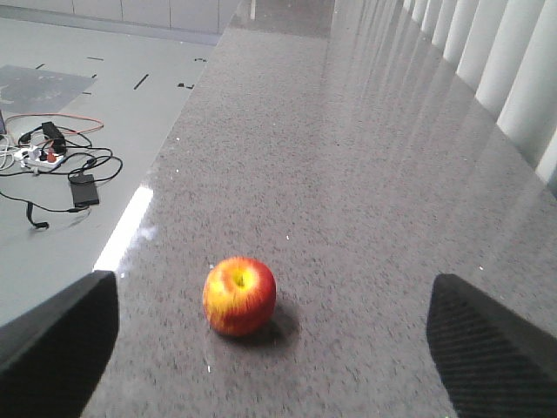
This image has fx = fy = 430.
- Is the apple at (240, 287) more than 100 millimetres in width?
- nope
